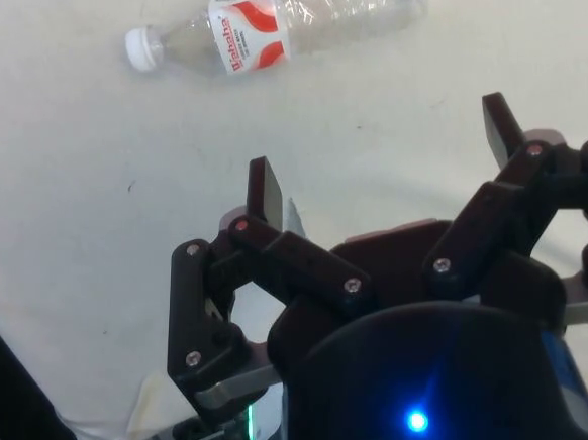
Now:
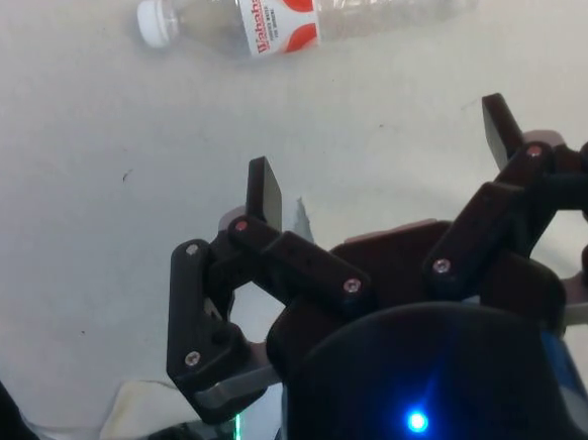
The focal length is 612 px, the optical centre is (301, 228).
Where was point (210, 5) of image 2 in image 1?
[188, 31]
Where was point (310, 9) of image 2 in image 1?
[275, 29]
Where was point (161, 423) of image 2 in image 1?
[183, 414]
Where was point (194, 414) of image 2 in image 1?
hidden
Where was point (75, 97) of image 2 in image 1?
[79, 119]
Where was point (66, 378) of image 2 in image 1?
[93, 375]
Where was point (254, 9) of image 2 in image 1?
[225, 33]
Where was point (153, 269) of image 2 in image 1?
[162, 271]
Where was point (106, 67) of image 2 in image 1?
[104, 90]
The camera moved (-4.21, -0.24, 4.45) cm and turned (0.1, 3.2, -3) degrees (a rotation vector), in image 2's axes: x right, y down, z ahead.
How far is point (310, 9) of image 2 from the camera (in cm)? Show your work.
Same point in image 1: (275, 29)
Lens distortion: small
Corrected for the turn = (275, 29) rotated by (-0.1, -3.2, 3) degrees = (251, 28)
Shift in x = 251 − 310 = -59 px
Pixels from centre = 251 − 301 = -50 px
Depth = (focal length × move right − pixels from centre × move ahead) / shift = (612 × (-4.21) − (-50) × 4.45) / (-59) = (-2576.52 − (-222.5)) / (-59) = -2354.02 / (-59) = 39.9 cm
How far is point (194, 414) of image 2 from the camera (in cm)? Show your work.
Same point in image 1: hidden, so can't triangulate
Depth by eye ≈ 74.9 cm
